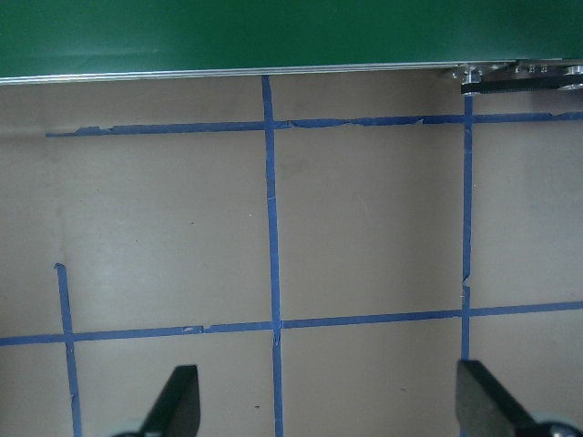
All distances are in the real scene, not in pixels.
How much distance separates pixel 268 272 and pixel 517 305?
32.0 centimetres

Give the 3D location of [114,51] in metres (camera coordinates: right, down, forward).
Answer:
(-0.170, -0.159, 0.401)

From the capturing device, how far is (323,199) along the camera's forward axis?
19.84 inches

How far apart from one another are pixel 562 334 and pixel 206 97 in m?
0.536

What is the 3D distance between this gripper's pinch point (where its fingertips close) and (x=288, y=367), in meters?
0.386

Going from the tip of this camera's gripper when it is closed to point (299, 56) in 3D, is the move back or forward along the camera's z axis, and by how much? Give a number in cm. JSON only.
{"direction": "forward", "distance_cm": 25.3}

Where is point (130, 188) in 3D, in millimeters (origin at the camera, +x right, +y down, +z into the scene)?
(-187, -34, 486)

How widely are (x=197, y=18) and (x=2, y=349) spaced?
1.433 feet

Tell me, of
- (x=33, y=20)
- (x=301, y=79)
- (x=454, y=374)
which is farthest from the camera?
(x=454, y=374)

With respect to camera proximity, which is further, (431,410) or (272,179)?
(431,410)

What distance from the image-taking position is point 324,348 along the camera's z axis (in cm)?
52.5

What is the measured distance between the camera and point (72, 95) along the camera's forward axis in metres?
0.469

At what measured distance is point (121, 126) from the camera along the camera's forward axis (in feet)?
1.565

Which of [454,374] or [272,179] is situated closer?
[272,179]

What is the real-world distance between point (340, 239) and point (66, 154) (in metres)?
0.328

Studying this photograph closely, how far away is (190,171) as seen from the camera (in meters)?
0.489

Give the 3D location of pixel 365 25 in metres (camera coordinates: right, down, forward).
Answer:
(0.071, -0.190, 0.414)

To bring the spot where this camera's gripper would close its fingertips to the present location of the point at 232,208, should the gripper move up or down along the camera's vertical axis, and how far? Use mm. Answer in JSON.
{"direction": "up", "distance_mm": 69}

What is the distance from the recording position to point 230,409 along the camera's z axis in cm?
52.5

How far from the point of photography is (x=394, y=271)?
521mm

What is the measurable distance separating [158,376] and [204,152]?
0.906 feet

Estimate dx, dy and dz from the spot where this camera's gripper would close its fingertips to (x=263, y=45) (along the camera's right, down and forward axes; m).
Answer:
(-0.041, -0.226, 0.250)

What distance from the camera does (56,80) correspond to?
15.93 inches

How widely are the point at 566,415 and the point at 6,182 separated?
0.755 metres

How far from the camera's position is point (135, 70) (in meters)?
0.404

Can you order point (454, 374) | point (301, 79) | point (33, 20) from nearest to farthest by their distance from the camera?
point (33, 20)
point (301, 79)
point (454, 374)

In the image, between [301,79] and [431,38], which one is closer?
[431,38]
